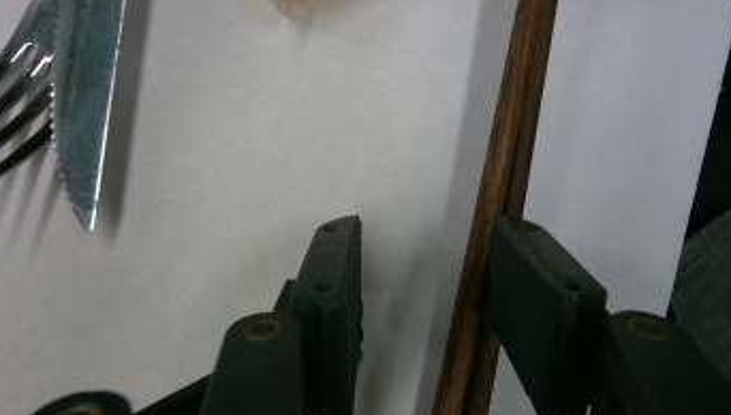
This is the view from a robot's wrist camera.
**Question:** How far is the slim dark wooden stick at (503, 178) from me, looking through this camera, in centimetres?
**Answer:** 11.6 centimetres

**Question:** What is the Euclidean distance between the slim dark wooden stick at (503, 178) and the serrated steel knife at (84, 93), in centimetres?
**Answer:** 10.2 centimetres

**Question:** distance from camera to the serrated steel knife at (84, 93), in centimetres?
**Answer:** 11.2 centimetres

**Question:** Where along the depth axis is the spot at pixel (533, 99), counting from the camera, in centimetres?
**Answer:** 11.8 centimetres

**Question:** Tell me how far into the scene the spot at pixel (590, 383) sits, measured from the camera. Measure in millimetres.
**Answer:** 70 millimetres

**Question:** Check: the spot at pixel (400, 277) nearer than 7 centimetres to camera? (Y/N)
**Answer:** N

